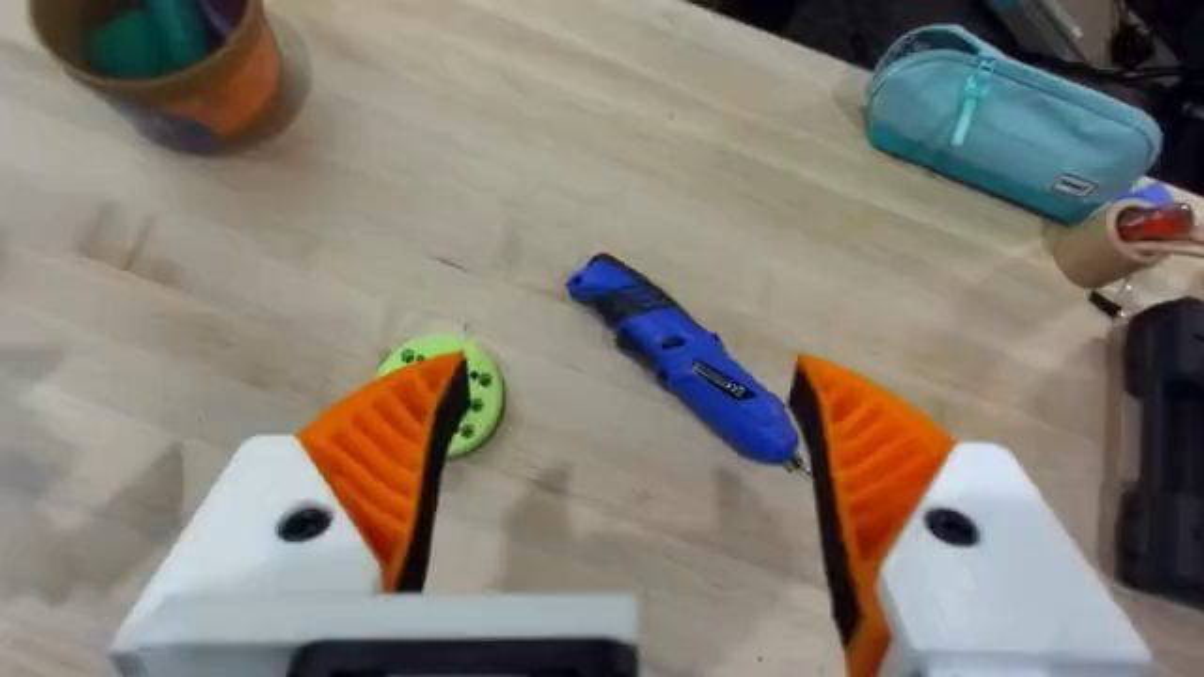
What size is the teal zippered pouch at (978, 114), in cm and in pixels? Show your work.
Actual span ≈ 23.5 cm
Edges: (875, 68), (1133, 183)
Span in pixels = √((1133 − 875)² + (183 − 68)²) = 282 px
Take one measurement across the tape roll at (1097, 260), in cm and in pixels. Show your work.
Actual span ≈ 5.8 cm
Edges: (1098, 212), (1120, 278)
Span in pixels = √((1120 − 1098)² + (278 − 212)²) = 70 px
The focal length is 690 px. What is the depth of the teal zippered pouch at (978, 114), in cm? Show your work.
Depth = focal length × actual span / span in pixels = 690 × 23.5 / 282 = 57.5 cm
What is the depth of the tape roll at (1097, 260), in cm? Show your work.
Depth = focal length × actual span / span in pixels = 690 × 5.8 / 70 = 57.2 cm
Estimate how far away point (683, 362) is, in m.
0.475
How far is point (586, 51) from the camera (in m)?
0.597
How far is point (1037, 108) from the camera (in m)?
0.547
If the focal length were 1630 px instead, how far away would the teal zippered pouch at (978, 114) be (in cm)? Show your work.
Depth = focal length × actual span / span in pixels = 1630 × 23.5 / 282 = 135.8 cm
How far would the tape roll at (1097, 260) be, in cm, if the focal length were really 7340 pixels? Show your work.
Depth = focal length × actual span / span in pixels = 7340 × 5.8 / 70 = 608.2 cm
